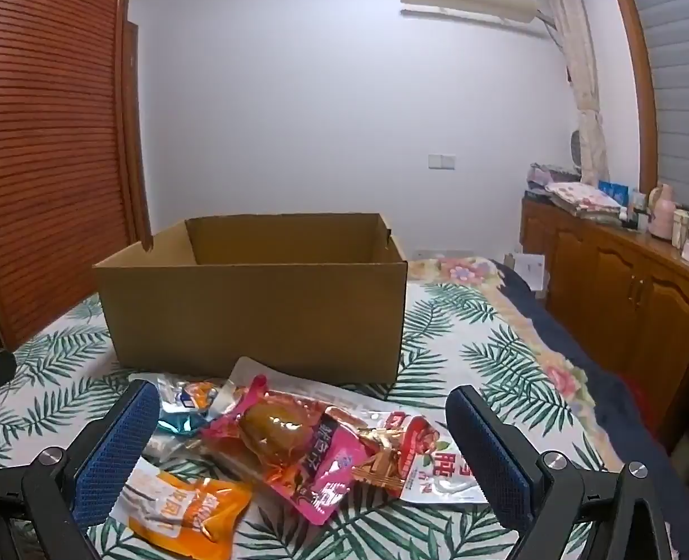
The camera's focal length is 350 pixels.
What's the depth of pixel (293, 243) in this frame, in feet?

1.7 feet

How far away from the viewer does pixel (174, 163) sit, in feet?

6.6 feet

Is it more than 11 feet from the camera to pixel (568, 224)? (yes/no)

no

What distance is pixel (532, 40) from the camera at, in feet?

5.5 feet

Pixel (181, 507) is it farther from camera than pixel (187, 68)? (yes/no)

no

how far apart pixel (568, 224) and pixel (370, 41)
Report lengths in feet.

5.1 feet

